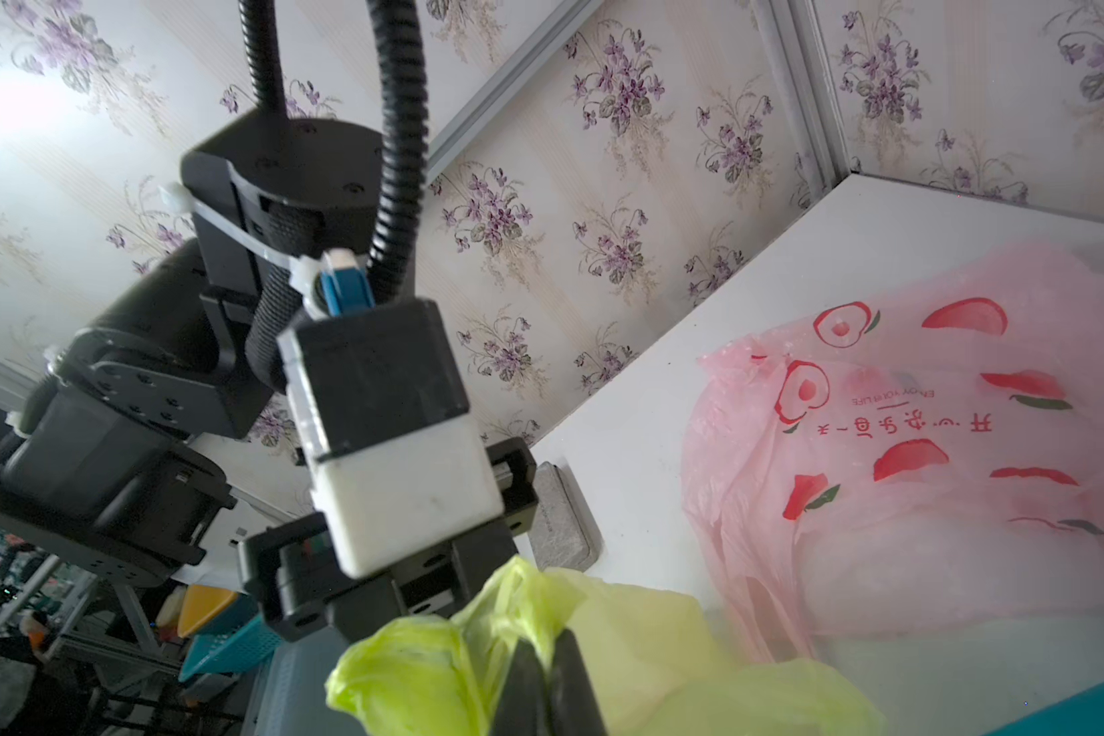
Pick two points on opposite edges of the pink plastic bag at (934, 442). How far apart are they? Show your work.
Actual size ≈ 29.3 cm
Opposite edges: (912, 286), (961, 623)
Size in the image = √((961 - 912)² + (623 - 286)²) = 341 px
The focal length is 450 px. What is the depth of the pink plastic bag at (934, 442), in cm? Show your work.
Depth = focal length · actual size / size in the image = 450 · 29.3 / 341 = 38.7 cm
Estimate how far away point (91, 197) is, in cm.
51.0
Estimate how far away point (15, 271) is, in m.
0.527
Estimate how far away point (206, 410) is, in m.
0.206
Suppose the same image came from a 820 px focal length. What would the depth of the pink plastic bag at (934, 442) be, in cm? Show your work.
Depth = focal length · actual size / size in the image = 820 · 29.3 / 341 = 70.5 cm
